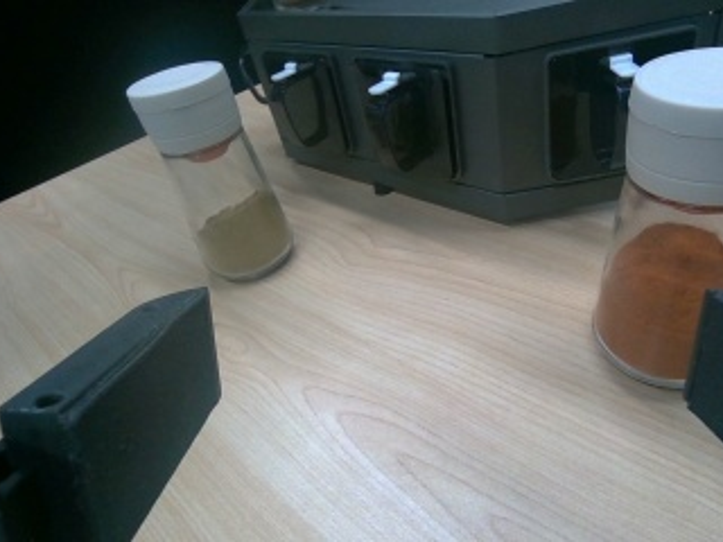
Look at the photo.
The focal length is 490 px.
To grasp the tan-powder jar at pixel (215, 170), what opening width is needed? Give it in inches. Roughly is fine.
2 inches
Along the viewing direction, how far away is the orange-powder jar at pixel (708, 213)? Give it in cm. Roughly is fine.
19 centimeters
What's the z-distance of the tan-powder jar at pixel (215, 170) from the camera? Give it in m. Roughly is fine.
0.32 meters
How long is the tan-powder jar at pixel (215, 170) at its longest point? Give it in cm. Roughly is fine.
15 centimeters
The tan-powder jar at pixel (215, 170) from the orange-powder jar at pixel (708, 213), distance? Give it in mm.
278 millimeters
